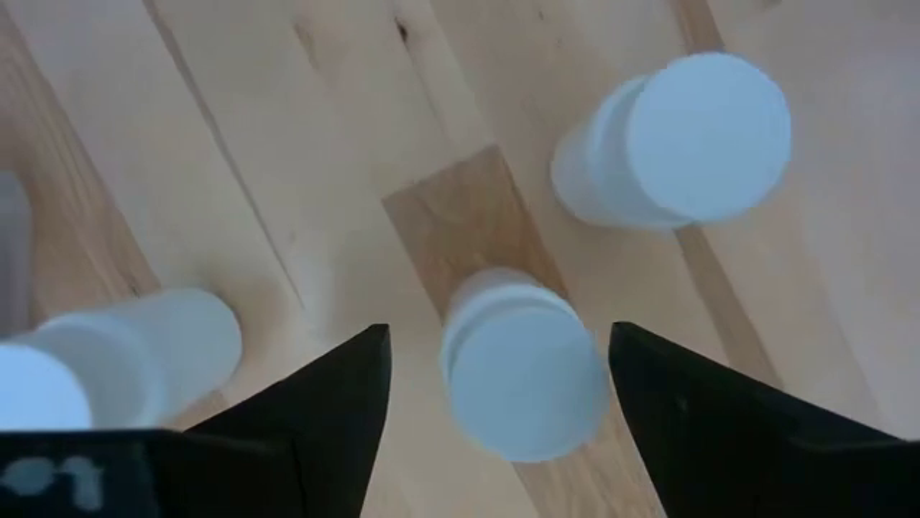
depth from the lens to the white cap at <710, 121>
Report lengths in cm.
9.7
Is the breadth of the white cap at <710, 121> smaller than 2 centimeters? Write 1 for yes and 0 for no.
0
